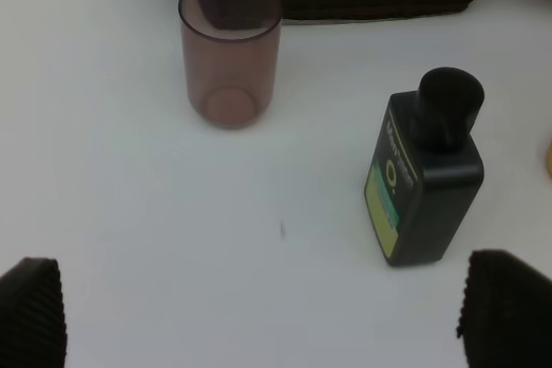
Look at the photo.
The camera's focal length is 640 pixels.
Seen from the wrist camera, the label at (393, 177) is offset from the fingertips by 8.4cm to the right.
Measured against the claw, the mauve cup lies left.
Ignoring sideways offset, the label at (393, 177) is ahead of the fingertips along the tool axis by 22.7cm.
Along where the gripper points, the separation between its tips and the mauve cup is 32.9cm.
